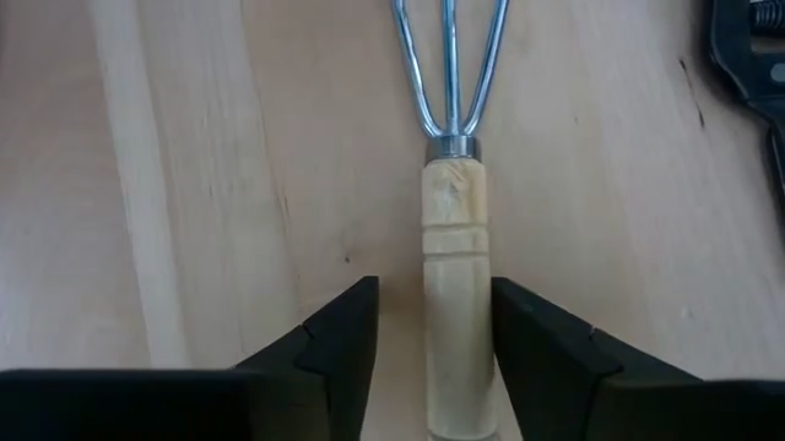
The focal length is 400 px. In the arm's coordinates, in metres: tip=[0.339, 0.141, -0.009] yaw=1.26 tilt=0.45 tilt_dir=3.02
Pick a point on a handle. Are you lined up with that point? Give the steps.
Handle: pixel (459, 347)
Going straight down, the gripper lands at: (432, 293)
Offset right in the picture: about 0.007 m
Offset up in the picture: about -0.011 m
Picture right, in the arm's axes = (cos(yaw), sin(yaw)) = (cos(1.26), sin(1.26)) = (0.306, 0.952)
Picture up, in the arm's axes = (-sin(yaw), cos(yaw)) = (-0.952, 0.306)
Move = offset right * picture right + offset up * picture up = 0.007 * (0.306, 0.952) + (-0.011) * (-0.952, 0.306) = (0.013, 0.003) m
New position = tip + move = (0.339, 0.141) + (0.013, 0.003) = (0.352, 0.144) m
Distance to move = sqrt(0.013^2 + 0.003^2) = 0.013 m
Lined up (within 0.02 m)? 0.013 < 0.02, so yes
